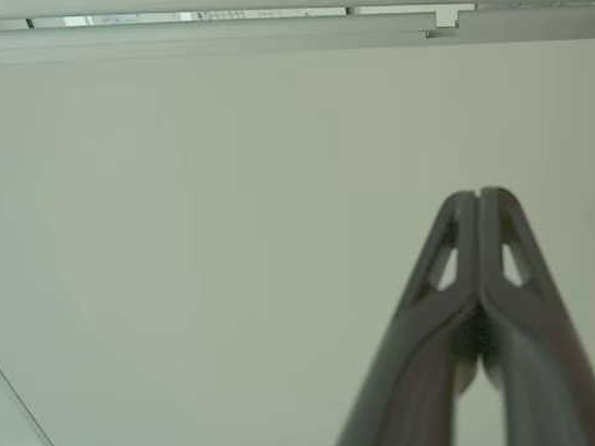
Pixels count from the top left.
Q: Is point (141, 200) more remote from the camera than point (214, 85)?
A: yep
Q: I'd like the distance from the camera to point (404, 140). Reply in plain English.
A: Approximately 765 millimetres.
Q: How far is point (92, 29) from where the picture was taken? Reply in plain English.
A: It's roughly 718 millimetres from the lens.
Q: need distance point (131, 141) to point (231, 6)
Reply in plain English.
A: The distance is about 221 millimetres.
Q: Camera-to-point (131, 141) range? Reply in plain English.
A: Somewhere near 808 millimetres.
